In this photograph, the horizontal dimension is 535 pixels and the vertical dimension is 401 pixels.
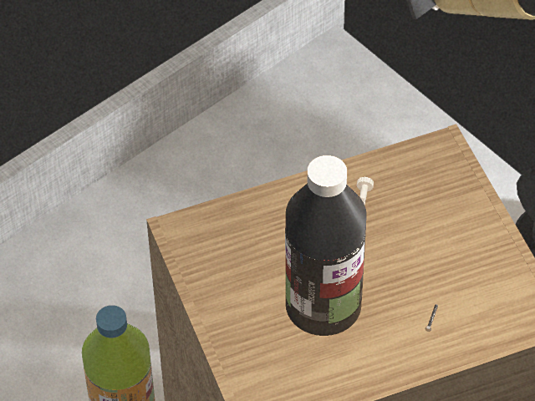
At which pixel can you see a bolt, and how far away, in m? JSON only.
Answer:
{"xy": [364, 187], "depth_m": 1.607}

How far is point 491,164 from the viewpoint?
7.145ft

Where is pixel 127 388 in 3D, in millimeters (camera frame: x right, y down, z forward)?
(-141, 189, 1859)

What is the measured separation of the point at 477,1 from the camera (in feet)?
6.27

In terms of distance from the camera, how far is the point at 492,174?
7.117 ft

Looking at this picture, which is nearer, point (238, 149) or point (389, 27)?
point (238, 149)

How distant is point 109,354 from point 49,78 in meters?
1.73

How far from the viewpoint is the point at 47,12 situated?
3.60 meters

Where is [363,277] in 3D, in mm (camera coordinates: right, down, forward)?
(81, 65, 1561)

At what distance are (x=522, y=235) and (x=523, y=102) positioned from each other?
1413 millimetres

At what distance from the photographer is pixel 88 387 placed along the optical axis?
188.8cm

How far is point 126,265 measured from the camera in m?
2.09

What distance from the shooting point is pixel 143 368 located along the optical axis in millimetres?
1853

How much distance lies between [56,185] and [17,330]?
0.18 metres

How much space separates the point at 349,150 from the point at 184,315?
0.68 meters

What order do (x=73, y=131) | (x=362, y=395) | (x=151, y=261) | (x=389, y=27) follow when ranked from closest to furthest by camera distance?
(x=362, y=395)
(x=151, y=261)
(x=73, y=131)
(x=389, y=27)

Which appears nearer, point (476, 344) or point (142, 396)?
point (476, 344)

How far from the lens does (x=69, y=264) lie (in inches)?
82.49
